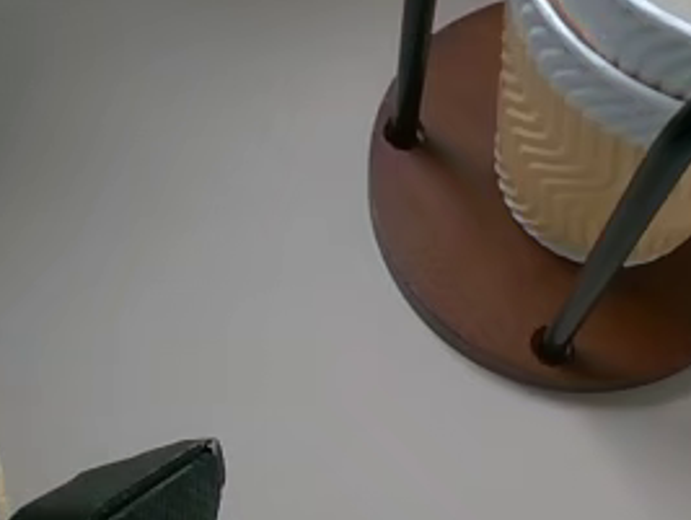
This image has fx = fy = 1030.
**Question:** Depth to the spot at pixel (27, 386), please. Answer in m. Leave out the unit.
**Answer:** 0.246

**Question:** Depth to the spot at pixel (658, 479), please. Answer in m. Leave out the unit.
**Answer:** 0.236

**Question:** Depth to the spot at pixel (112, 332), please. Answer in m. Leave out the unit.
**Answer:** 0.250

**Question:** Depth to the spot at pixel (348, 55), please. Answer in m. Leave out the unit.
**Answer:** 0.278

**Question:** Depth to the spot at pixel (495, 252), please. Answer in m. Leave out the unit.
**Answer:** 0.251

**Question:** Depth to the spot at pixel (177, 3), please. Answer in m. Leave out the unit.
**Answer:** 0.283

